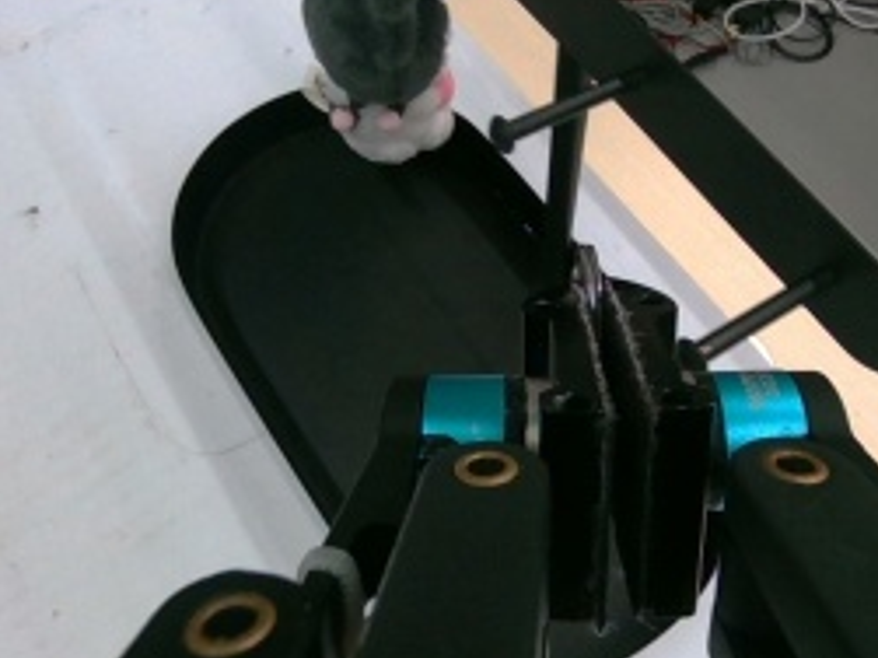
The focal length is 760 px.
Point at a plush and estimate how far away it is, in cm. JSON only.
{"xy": [383, 89], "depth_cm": 28.9}
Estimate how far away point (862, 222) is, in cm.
118.2
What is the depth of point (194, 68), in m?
0.41
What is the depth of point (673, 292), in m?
0.37
